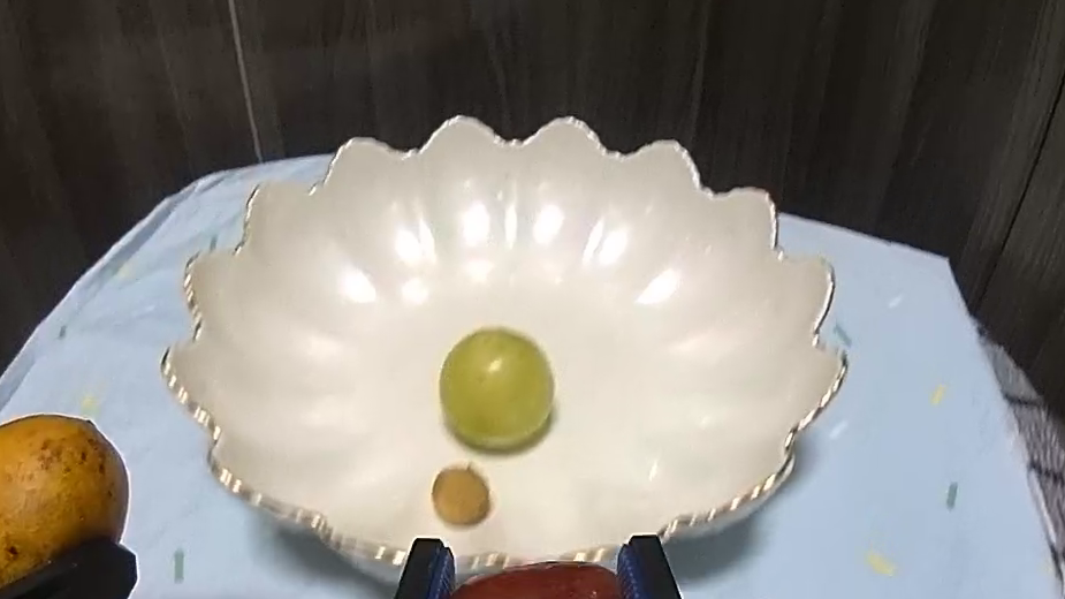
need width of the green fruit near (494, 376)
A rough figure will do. 46 millimetres, roughly.
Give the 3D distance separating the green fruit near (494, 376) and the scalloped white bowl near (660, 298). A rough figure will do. Roughly 122 millimetres in a straight line.
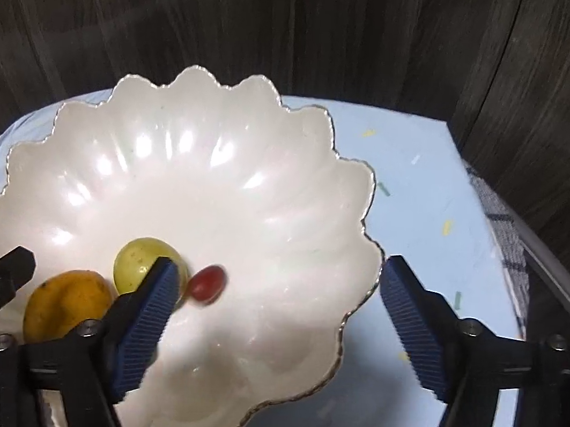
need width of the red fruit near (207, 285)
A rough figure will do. 20 millimetres, roughly.
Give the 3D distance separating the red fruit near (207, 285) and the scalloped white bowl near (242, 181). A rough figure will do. Roughly 97 millimetres in a straight line.
